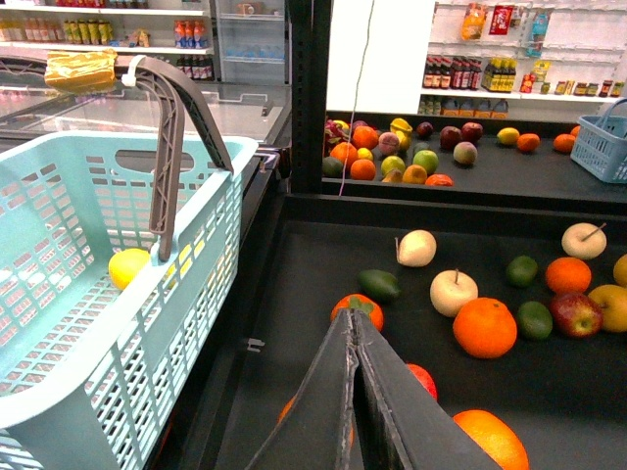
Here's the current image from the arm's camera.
(1) For this image, determine the depth of the teal plastic basket at (x=59, y=187). Measure in m. Return JSON.
Solution: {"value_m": 0.499}
(2) How much extra depth does the point at (x=374, y=161) have over the lemon at (x=128, y=267)? Measure in m. Return JSON.
Solution: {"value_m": 0.879}
(3) Estimate how far the lemon at (x=128, y=267) lies from the teal plastic basket at (x=59, y=187) in the physical scene. Measure in m. Return JSON.
Solution: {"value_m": 0.141}
